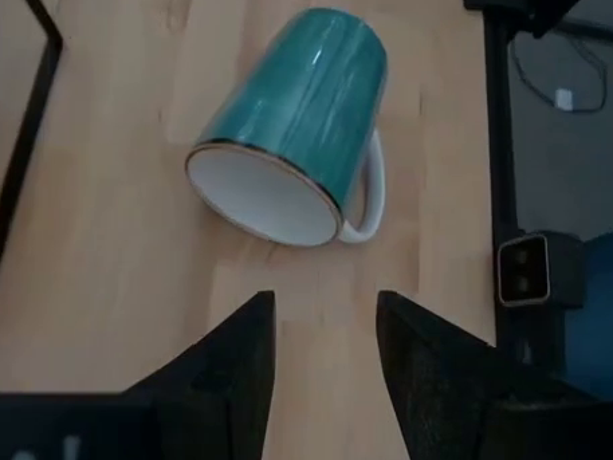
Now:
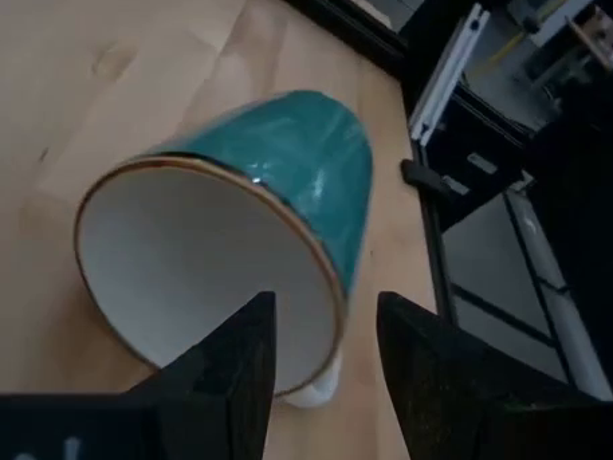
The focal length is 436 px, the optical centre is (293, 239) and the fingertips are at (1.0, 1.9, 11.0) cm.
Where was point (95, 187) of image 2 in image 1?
[189, 157]
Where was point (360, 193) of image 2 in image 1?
[360, 120]
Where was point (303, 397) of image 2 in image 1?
[350, 239]
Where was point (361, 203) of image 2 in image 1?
[361, 127]
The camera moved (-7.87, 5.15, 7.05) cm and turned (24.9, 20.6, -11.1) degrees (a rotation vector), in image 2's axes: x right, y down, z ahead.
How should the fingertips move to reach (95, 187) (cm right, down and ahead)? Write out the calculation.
Same point in image 1: (189, 157)
Lens distortion: small
Corrected for the turn = (189, 157) rotated by (-24.9, -20.6, 11.1) degrees = (-1, 313)
Disparity in y = 313 − 187 = 126 px
Pixels from centre = 313 − 239 = 74 px
Depth = (focal length × move down − pixels from centre × move ahead) ÷ disparity = (436 × 5.15 − 74 × 7.05) ÷ 126 = (2245.4 − 521.7) ÷ 126 = 1723.7 ÷ 126 = 13.7 cm
Right of the camera = (x − centre x) × depth ÷ focal length = (95 − 293) × 13.7 ÷ 436 = -6.2 cm
Down from the camera = (y − centre y) × depth ÷ focal length = (187 − 239) × 13.7 ÷ 436 = -1.6 cm
Offset = (right, down, depth) − fingertips = (-6.2, -1.6, 13.7) − (1.0, 1.9, 11.0) = (-7.2, -3.5, 2.7) cm
Between the fingers? no
